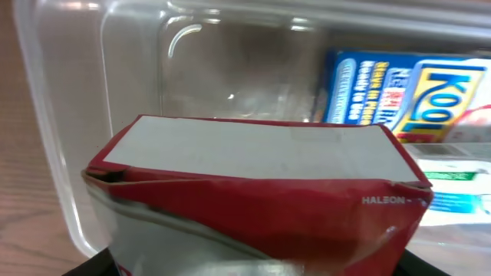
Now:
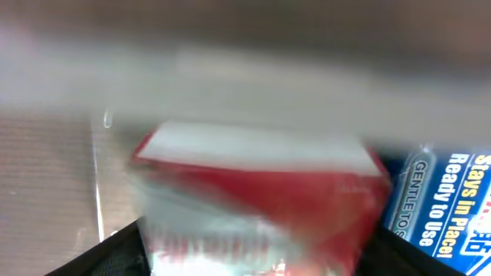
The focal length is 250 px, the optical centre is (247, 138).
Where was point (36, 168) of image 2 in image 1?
[129, 98]
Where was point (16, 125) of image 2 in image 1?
[119, 72]
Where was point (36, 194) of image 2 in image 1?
[129, 115]
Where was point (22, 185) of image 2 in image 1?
[121, 110]
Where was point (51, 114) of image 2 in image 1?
[138, 64]
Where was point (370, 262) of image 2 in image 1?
on the gripper
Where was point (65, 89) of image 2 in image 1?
[146, 49]
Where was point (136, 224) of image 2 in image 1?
on the gripper
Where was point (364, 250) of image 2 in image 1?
on the gripper
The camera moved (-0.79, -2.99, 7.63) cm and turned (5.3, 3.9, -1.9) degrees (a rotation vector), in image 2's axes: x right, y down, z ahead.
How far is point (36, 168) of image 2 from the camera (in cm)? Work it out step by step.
Same point in image 1: (129, 98)
Lens distortion: small
Without the rotation = (129, 98) rotated by (-5.3, -3.9, 1.9) degrees = (110, 116)
Parallax in x = 110 - 36 = 74 px
Pixels from centre = 110 - 247 = -137 px
Depth = (focal length · move right - pixels from centre · move ahead) / parallax = (250 · (-0.79) - (-137) · 7.63) / 74 = (-197.5 - (-1045.31)) / 74 = 847.81 / 74 = 11.5 cm
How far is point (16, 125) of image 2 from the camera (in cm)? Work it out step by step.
Same point in image 1: (119, 72)
Lens distortion: small
Without the rotation = (119, 72) rotated by (-5.3, -3.9, 1.9) degrees = (102, 90)
Parallax in x = 102 - 16 = 86 px
Pixels from centre = 102 - 247 = -145 px
Depth = (focal length · move right - pixels from centre · move ahead) / parallax = (250 · (-0.79) - (-145) · 7.63) / 86 = (-197.5 - (-1106.35)) / 86 = 908.85 / 86 = 10.6 cm
